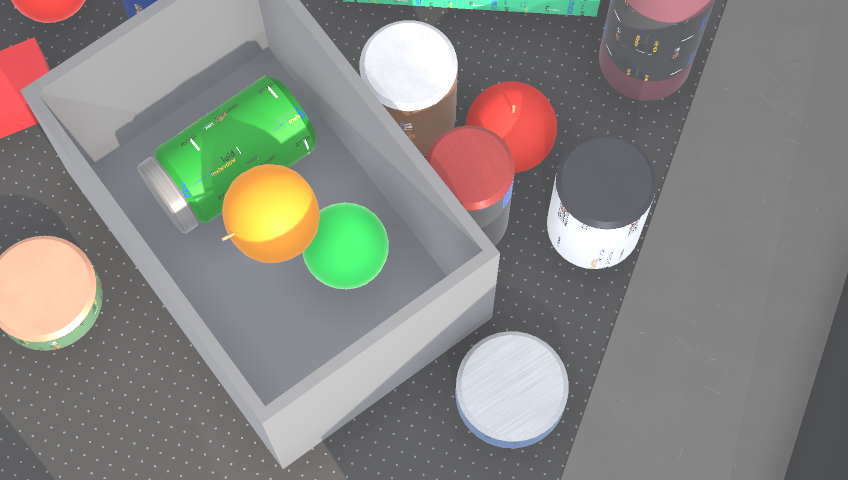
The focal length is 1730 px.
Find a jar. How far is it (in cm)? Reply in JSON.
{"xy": [226, 151], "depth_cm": 132.1}
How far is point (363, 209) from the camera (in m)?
1.324
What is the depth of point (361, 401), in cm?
130.0
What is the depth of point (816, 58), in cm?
215.5
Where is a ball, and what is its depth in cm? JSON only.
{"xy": [347, 246], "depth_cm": 130.2}
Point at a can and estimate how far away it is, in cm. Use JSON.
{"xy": [511, 389], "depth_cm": 130.1}
